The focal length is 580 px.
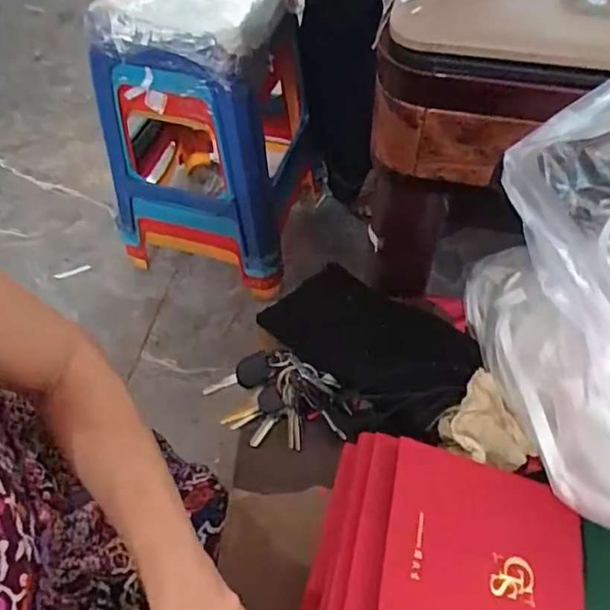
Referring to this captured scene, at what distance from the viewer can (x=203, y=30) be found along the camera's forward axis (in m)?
0.804

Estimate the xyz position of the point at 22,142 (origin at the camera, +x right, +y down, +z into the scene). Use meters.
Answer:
(-0.827, -0.473, 1.642)

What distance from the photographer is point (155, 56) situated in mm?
850

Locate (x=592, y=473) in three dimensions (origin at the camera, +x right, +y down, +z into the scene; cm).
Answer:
(18.5, 10.9, 38.5)

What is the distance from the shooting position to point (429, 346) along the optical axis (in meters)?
0.505

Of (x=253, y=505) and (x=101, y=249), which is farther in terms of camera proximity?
(x=101, y=249)

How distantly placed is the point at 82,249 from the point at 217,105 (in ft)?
1.759

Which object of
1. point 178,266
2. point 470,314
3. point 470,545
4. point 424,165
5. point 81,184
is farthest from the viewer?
point 81,184

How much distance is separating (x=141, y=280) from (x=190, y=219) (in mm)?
221

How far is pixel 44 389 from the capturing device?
39.0 centimetres

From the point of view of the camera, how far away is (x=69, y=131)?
1578 millimetres

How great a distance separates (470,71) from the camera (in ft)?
1.296

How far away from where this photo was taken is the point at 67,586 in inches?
17.77

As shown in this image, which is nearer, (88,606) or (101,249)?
(88,606)

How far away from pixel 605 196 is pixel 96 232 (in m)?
1.097

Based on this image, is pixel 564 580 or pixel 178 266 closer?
pixel 564 580

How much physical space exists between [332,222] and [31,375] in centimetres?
101.8

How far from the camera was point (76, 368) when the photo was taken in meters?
0.395

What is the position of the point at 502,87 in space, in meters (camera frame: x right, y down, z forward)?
(0.132, -0.146, 0.392)

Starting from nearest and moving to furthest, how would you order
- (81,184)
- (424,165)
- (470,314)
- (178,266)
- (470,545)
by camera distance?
(470,545) < (424,165) < (470,314) < (178,266) < (81,184)

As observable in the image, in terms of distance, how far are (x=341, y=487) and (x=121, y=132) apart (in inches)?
31.54

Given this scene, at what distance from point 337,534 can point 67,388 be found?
0.711 ft

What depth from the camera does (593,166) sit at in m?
0.356
